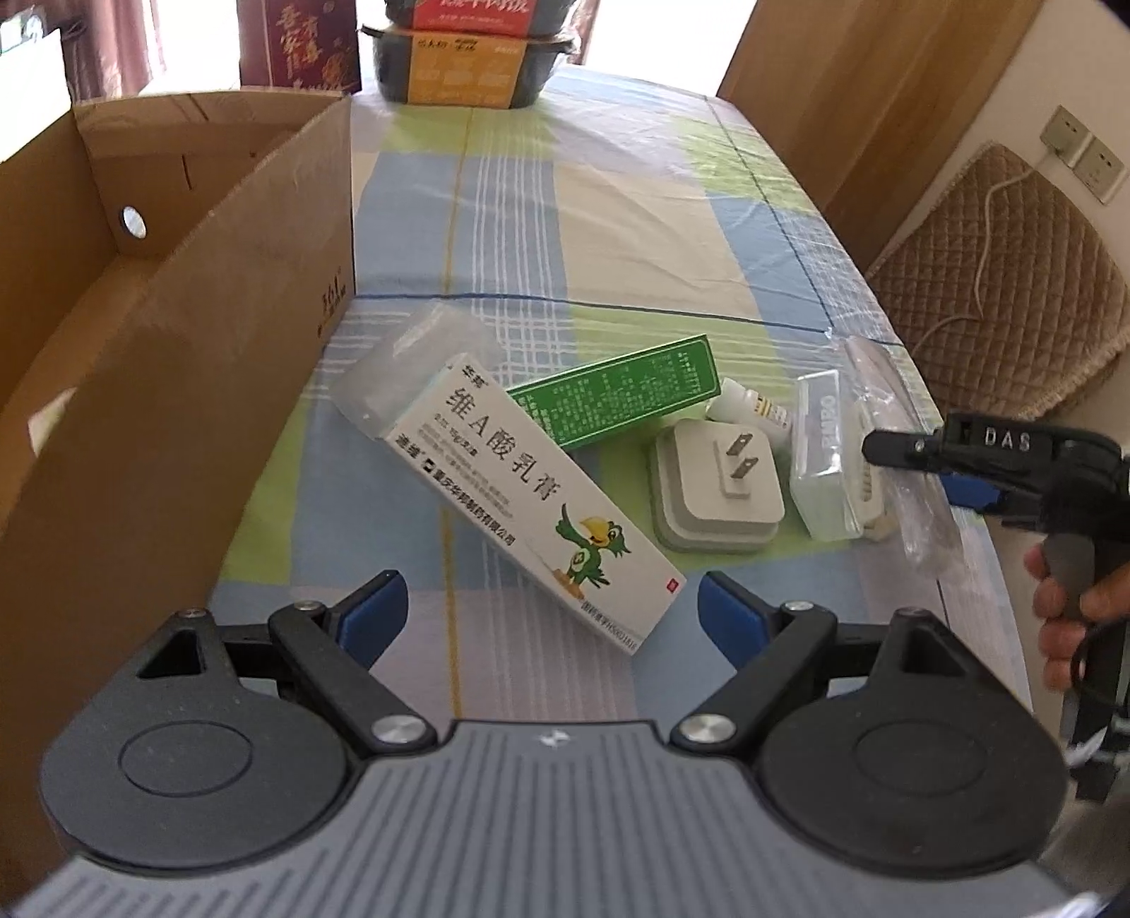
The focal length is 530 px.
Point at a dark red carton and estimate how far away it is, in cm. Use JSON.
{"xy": [301, 37], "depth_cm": 30.8}
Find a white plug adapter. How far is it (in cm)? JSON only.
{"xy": [717, 496], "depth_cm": 23.4}
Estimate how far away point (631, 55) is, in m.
0.870
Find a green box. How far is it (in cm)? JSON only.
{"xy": [614, 397], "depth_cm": 21.6}
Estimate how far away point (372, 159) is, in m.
0.360
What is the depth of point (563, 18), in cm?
35.6
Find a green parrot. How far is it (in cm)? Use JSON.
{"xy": [586, 554], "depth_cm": 18.3}
